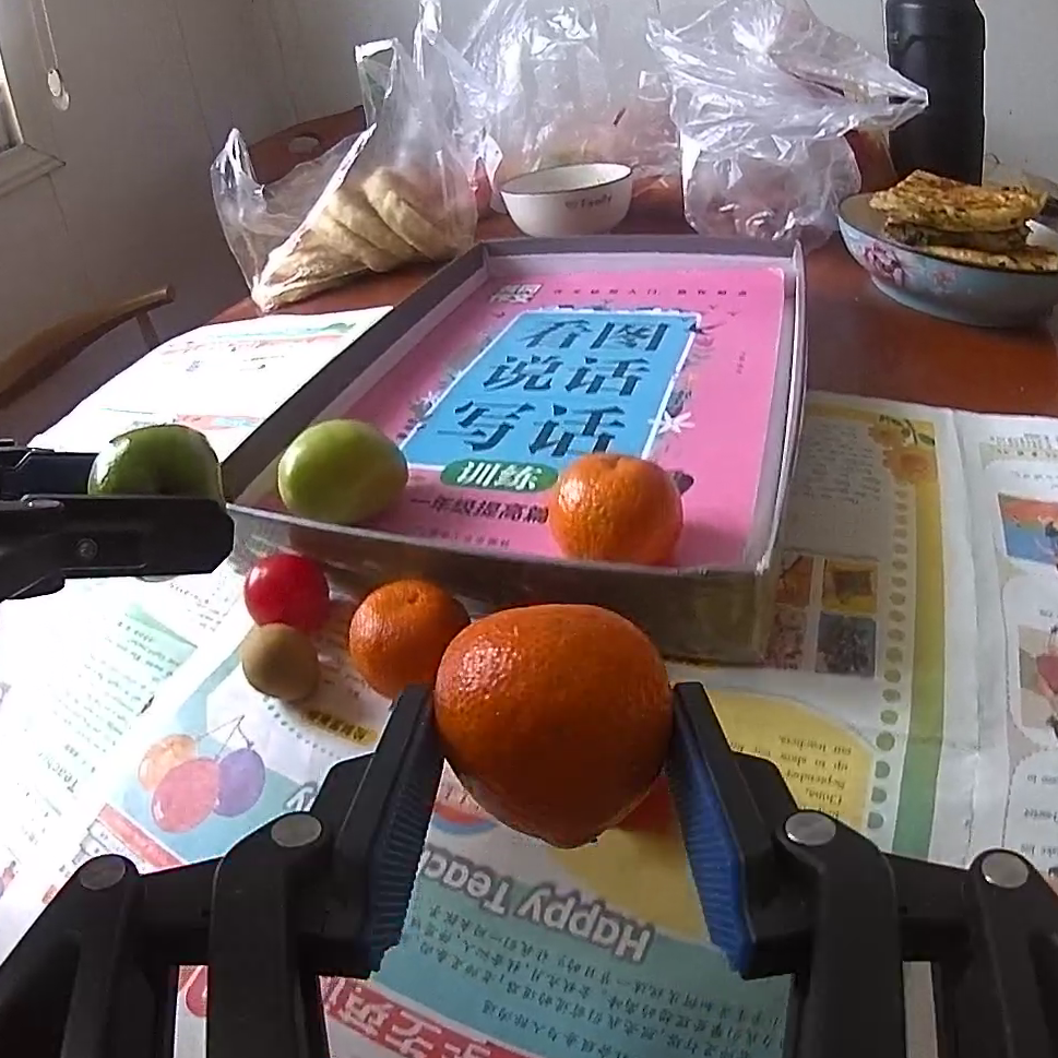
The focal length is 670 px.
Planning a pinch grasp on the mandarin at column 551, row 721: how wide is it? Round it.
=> Maybe 0.04 metres.
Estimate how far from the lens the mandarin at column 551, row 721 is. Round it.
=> Depth: 0.10 metres.
